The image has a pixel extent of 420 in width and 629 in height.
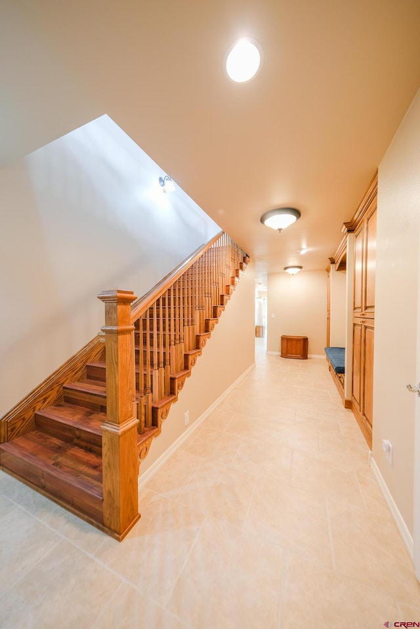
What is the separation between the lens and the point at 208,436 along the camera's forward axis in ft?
7.61

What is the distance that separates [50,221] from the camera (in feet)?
7.14

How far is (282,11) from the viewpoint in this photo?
2.78 feet

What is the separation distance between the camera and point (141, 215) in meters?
3.22

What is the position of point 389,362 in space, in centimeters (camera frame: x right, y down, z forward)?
(124, 33, 149)

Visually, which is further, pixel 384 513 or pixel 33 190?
pixel 33 190

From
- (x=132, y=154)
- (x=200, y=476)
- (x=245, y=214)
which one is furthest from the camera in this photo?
(x=132, y=154)

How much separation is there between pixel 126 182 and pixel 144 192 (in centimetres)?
31

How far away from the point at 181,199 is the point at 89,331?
2.99 m

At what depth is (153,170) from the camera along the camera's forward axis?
3463 mm

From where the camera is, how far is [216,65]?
1.04 metres

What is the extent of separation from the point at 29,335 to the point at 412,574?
309 cm

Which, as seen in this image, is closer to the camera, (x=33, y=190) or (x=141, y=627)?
(x=141, y=627)

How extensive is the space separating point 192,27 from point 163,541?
99.8 inches

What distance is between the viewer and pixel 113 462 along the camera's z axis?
1261mm

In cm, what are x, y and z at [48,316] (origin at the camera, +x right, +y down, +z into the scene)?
(-162, 2, 218)

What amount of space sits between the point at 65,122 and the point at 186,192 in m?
1.10

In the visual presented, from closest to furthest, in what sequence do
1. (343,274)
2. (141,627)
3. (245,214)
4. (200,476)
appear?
(141,627), (200,476), (245,214), (343,274)

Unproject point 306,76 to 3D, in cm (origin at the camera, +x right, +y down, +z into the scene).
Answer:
(48, -119, 108)

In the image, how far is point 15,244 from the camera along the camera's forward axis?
76.5 inches

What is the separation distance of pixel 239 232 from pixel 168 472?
9.86 ft

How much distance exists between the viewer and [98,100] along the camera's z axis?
1.20 meters

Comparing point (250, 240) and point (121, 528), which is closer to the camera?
point (121, 528)
